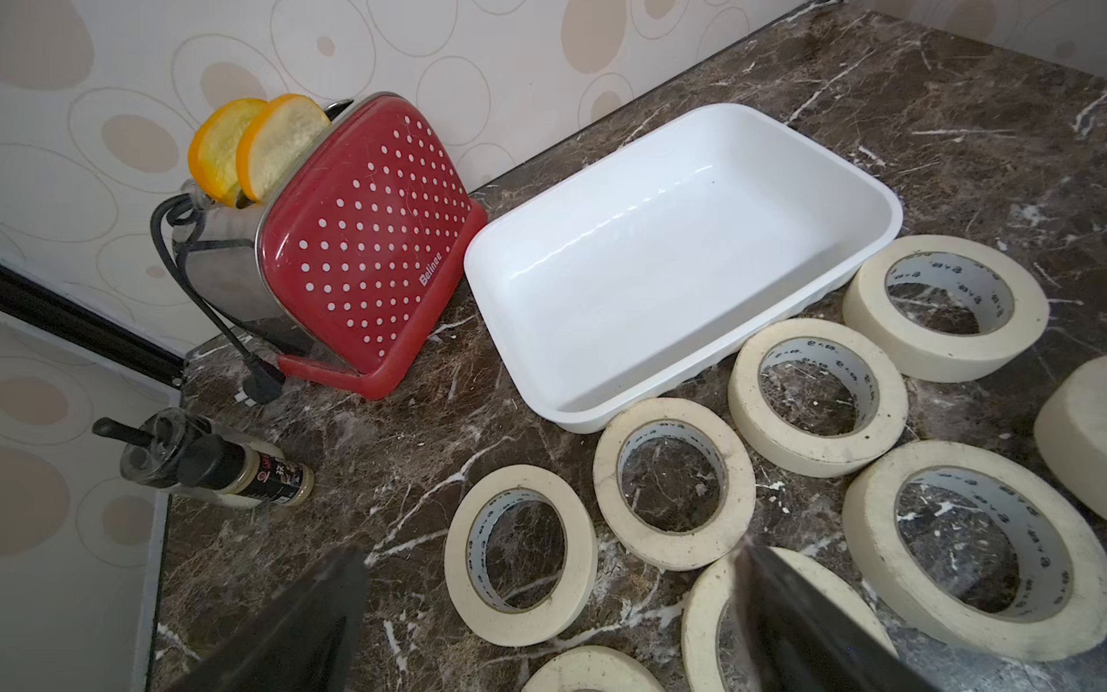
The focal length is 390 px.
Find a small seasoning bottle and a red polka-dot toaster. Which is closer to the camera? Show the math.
Small seasoning bottle: at (225, 467), depth: about 32.1 cm
Red polka-dot toaster: at (371, 224), depth: about 36.0 cm
Compare the depths: 32.1 < 36.0
Answer: small seasoning bottle
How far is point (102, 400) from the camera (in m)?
0.488
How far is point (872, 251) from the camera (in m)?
0.301
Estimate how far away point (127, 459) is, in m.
0.327
